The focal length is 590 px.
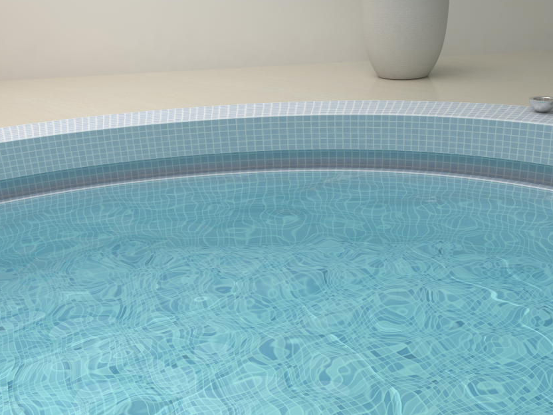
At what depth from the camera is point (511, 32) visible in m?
5.51

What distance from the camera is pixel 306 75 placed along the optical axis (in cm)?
496

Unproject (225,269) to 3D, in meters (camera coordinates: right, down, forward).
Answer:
(-0.20, 0.24, 2.35)

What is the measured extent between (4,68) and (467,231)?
15.4ft

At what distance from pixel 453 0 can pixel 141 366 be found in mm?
4768

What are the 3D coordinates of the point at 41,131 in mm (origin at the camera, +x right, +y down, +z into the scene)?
(-1294, -419, 3216)

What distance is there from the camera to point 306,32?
545cm

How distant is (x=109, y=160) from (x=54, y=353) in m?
1.61

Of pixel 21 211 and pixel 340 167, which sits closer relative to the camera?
pixel 21 211

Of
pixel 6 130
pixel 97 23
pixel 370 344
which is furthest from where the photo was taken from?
pixel 97 23

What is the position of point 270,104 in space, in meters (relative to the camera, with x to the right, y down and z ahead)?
(-0.03, -0.63, 3.59)

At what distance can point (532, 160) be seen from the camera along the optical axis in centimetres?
296

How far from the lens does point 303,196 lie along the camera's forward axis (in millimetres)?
3047

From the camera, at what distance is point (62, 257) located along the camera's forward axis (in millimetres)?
2508

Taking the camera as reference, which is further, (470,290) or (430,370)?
(470,290)

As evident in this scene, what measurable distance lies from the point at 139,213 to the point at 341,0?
3.34 metres

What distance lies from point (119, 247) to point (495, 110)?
6.78ft

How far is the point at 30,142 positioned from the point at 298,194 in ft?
4.76

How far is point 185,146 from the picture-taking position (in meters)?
3.34

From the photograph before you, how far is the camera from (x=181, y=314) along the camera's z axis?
2052mm

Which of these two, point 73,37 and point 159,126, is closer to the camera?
point 159,126

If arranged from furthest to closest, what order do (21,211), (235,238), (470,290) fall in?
(21,211) > (235,238) > (470,290)

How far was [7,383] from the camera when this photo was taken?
68.6 inches
